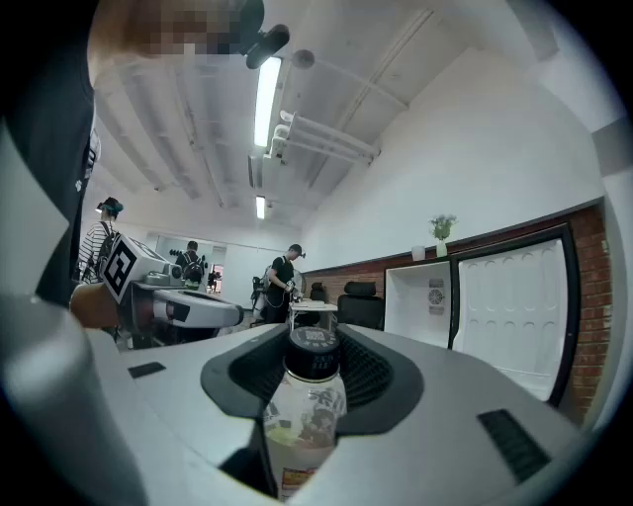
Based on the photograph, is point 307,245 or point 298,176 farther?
point 307,245

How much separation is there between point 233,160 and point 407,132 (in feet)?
10.885

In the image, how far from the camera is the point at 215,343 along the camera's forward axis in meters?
0.062

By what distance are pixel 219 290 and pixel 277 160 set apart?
186.75 inches

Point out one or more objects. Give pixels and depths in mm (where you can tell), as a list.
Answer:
- printed label (299,420)
- dark cap (314,353): 79 mm

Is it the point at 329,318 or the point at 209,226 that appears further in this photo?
the point at 209,226

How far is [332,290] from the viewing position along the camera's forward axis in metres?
2.849

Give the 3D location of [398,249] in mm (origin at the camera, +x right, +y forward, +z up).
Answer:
(802, 1356, 12)

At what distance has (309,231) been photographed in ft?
15.238

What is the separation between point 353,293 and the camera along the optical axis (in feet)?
5.183

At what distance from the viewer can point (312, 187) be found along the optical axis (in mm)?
3238

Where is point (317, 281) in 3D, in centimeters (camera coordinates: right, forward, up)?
(4.5, 363.1, -75.1)

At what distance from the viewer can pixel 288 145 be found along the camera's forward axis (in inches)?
87.85

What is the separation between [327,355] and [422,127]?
1.936 m

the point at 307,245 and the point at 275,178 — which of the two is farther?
the point at 307,245

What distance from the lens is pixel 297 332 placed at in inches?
3.77

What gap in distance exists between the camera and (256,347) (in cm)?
6.8

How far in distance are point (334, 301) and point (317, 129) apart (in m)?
2.725
